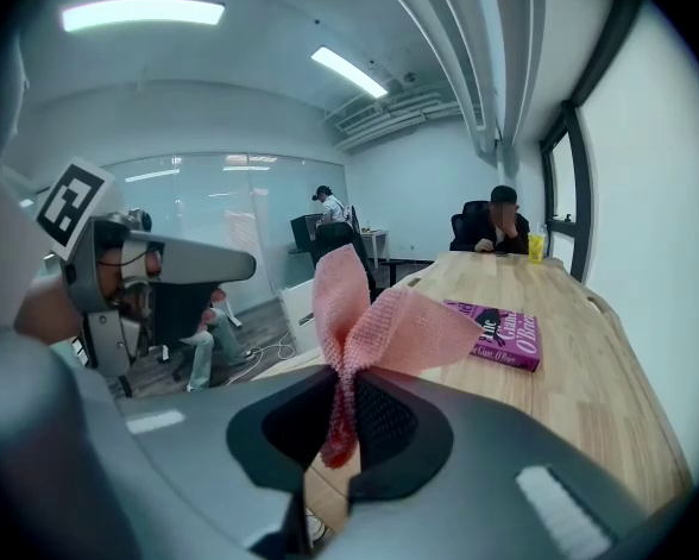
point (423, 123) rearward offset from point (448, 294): 1.94 metres.
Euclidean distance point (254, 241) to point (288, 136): 2.00 metres.
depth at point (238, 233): 2.30 metres.
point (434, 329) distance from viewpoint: 0.11 metres.
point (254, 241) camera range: 2.51 metres.
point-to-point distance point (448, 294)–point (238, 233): 2.71 metres.
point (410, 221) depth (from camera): 3.36 metres.
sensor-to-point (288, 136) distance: 2.55 metres.
